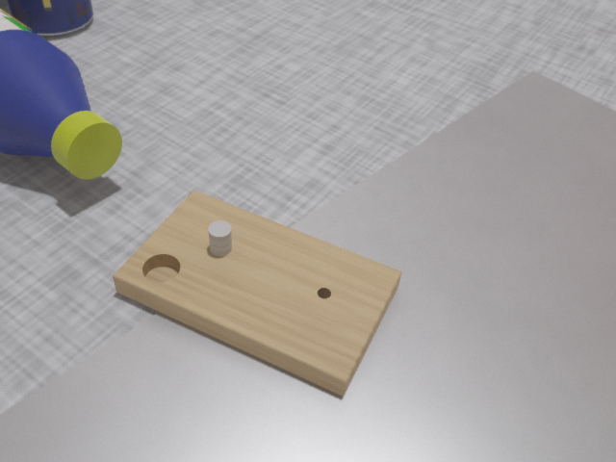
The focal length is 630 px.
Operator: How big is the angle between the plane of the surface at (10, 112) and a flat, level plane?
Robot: approximately 61 degrees
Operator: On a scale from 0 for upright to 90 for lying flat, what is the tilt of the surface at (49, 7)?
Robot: approximately 0 degrees
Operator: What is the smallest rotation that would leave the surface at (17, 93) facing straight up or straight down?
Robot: approximately 40 degrees
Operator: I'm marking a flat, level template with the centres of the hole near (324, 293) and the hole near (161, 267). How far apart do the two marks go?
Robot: approximately 7.2 centimetres
